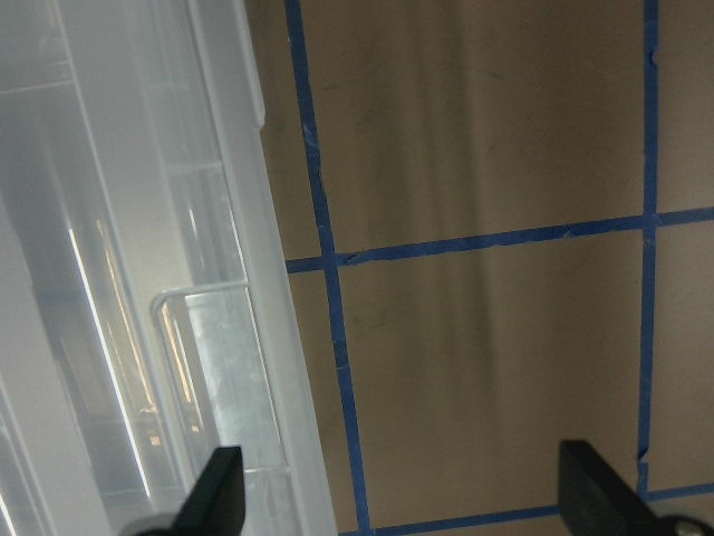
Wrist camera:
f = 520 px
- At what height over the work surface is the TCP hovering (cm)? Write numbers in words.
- twenty-three centimetres
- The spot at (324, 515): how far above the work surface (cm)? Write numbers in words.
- seventeen centimetres
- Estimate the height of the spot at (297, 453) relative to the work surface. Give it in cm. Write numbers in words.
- seventeen centimetres
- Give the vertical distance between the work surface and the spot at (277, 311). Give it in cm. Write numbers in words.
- sixteen centimetres
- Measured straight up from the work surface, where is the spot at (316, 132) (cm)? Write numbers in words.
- zero centimetres
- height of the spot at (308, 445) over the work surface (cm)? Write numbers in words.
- seventeen centimetres
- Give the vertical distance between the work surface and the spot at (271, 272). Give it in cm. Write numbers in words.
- fifteen centimetres
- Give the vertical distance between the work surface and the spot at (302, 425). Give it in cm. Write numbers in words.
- seventeen centimetres
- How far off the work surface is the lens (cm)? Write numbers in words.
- thirty-seven centimetres
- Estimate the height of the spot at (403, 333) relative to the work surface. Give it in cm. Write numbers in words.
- zero centimetres
